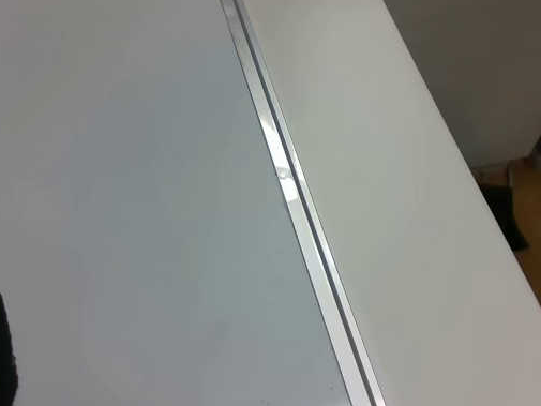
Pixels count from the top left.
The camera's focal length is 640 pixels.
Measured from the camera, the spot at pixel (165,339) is 37 cm away.
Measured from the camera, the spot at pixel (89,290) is 38 cm away.
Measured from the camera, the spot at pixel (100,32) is 52 cm away.
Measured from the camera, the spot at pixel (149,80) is 49 cm away.
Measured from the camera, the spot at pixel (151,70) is 50 cm away.
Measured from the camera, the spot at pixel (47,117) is 46 cm away.
